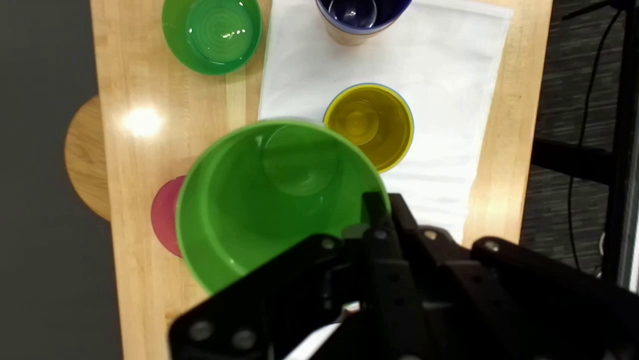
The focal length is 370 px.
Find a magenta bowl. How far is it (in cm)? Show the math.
Location: (167, 217)
Edge pixels: (165, 247), (168, 181)
Span in pixels = √((168 - 165)² + (247 - 181)²) = 66 px
Physical span ≈ 9.4 cm
Distance = focal length · physical span / span in pixels = 370 · 9.4 / 66 = 52.7 cm
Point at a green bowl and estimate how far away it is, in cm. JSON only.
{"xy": [219, 37], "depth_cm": 48.3}
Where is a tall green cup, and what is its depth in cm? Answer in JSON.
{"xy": [279, 210], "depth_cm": 24.8}
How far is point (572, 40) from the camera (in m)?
1.41
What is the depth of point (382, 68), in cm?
48.9
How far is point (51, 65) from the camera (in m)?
1.34
